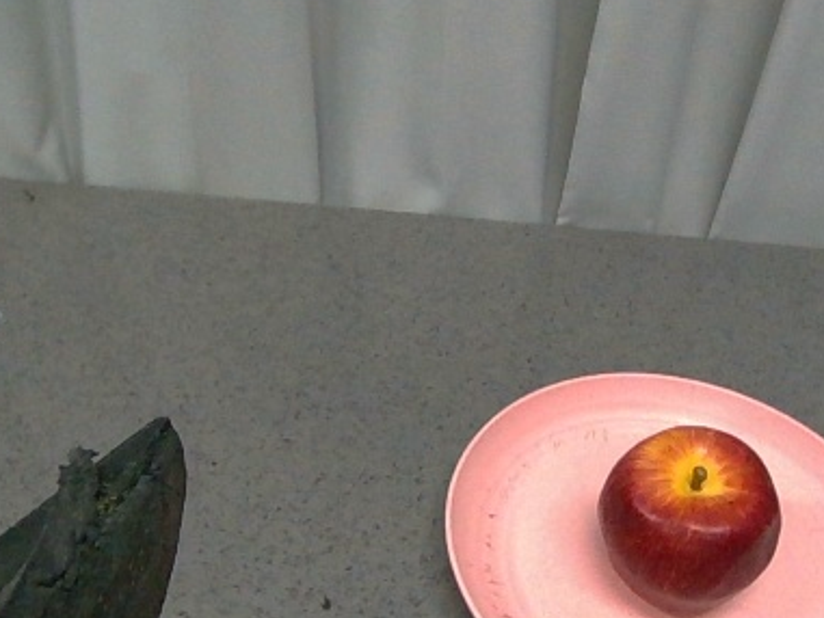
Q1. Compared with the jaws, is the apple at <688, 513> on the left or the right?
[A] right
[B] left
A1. A

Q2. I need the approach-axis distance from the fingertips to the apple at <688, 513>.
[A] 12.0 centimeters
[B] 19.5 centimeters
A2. B

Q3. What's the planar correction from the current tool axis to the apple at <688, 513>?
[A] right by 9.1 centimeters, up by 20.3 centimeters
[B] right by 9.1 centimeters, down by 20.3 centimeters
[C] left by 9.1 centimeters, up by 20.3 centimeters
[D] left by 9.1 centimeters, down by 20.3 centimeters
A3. B

